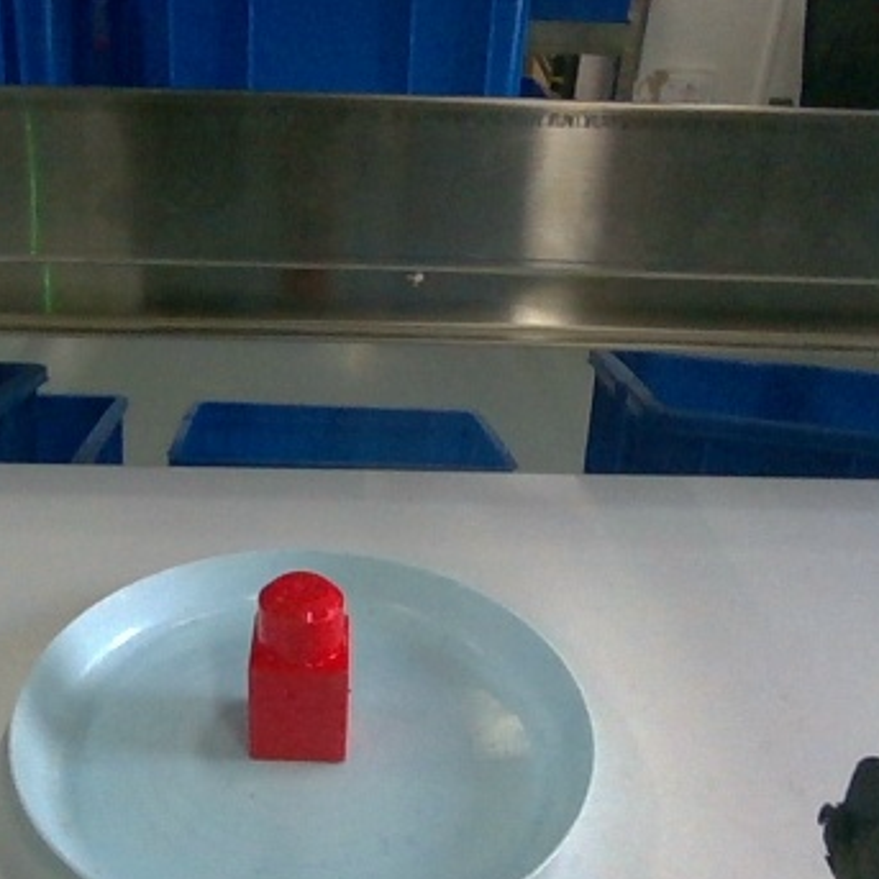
Does the plate located at column 249, row 859 lie to the left of the claw here? (yes/no)
yes

To get to the plate located at column 249, row 859, what vertical direction in the photo does the red block located at column 301, row 639 need to move in?
down

Which side of the red block located at column 301, row 639 are the jaws on in the picture, left or right?
right

